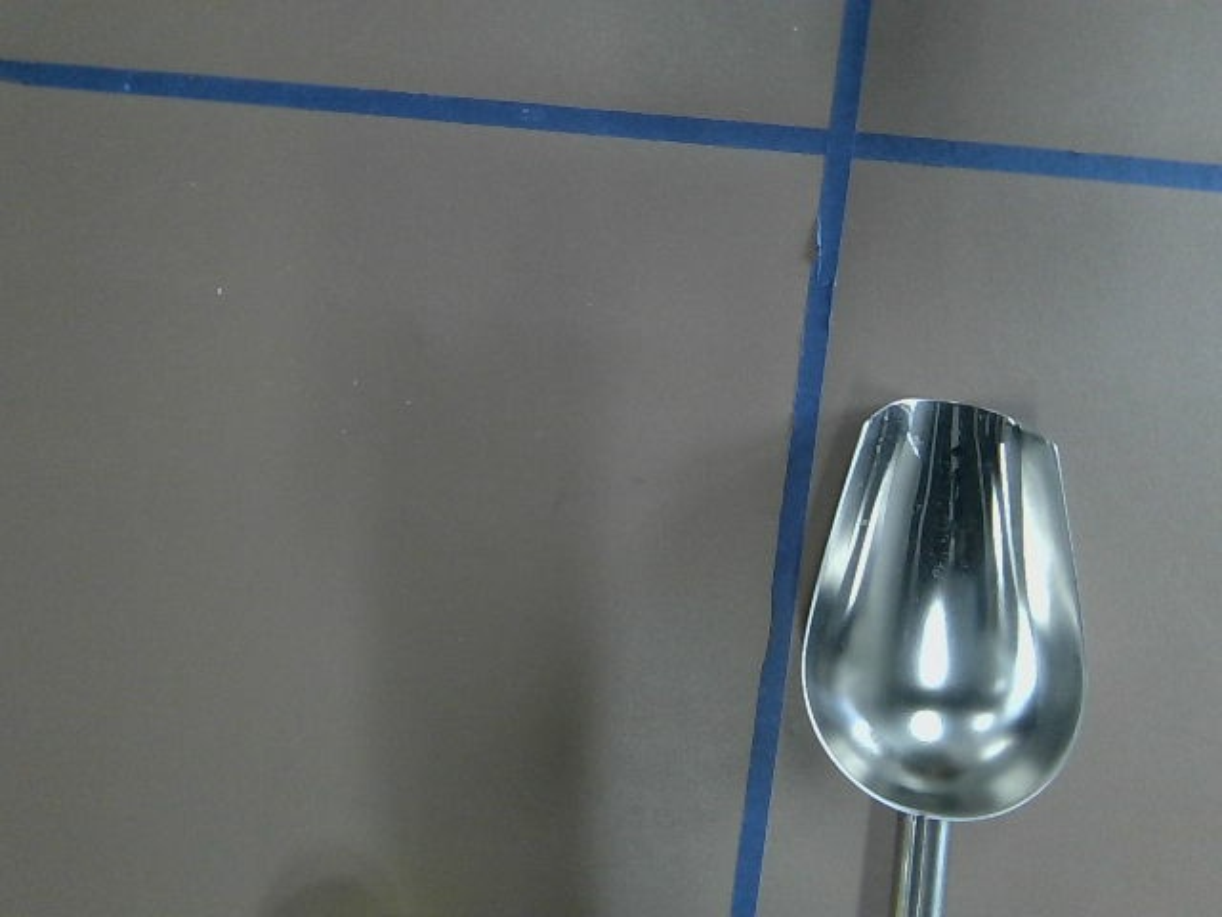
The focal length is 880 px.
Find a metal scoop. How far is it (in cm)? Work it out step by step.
Pixel: (944, 677)
Endpoints: (804, 658), (1081, 658)
Size in pixels = 1081 − 804 = 277 px
Physical size ≈ 9.9 cm
Distance from the camera = focal length × physical size / size in pixels = 880 × 9.9 / 277 = 31.5 cm
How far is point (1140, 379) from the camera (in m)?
0.338
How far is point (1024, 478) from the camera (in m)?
0.330
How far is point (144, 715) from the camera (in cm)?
37.1
